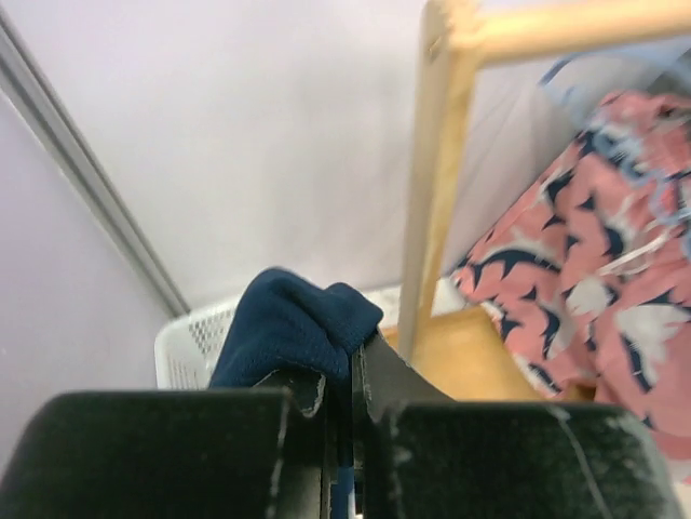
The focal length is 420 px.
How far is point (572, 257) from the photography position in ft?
1.85

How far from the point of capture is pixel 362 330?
11.4 cm

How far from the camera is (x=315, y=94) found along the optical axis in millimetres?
506

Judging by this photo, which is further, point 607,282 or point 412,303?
point 607,282

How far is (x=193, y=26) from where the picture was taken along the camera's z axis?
428 millimetres

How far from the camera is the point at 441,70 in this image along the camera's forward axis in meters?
0.23

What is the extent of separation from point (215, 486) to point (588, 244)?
587mm

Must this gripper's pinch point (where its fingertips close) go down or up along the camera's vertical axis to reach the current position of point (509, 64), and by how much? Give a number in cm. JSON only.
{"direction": "up", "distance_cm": 13.1}

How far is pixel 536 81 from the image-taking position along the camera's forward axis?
549 millimetres

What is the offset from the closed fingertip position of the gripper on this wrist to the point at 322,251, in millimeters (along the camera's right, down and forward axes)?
(-49, -35, 571)

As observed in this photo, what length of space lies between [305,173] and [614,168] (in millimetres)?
383

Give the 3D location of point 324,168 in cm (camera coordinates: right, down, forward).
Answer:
(-3.8, -12.9, 58.9)

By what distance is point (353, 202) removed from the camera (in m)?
0.65

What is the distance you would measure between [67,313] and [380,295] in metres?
0.51

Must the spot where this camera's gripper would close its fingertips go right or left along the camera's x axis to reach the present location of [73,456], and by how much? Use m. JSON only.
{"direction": "left", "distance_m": 0.019}

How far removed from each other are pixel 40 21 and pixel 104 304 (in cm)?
31.0

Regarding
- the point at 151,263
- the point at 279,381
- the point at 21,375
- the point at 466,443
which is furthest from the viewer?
the point at 151,263

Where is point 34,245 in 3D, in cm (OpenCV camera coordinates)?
(-31.4, -1.5, 41.3)

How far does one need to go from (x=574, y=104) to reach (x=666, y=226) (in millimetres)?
224

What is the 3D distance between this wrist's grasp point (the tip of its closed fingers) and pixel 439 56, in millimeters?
163

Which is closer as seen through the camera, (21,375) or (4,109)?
(21,375)

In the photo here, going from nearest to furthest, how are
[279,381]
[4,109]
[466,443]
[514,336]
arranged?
1. [466,443]
2. [279,381]
3. [4,109]
4. [514,336]

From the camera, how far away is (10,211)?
389mm

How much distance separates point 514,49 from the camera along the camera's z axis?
0.23 m

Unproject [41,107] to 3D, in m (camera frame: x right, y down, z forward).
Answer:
(-0.335, -0.165, 0.451)

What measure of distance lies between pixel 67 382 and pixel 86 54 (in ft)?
1.10

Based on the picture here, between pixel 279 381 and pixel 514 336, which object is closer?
pixel 279 381
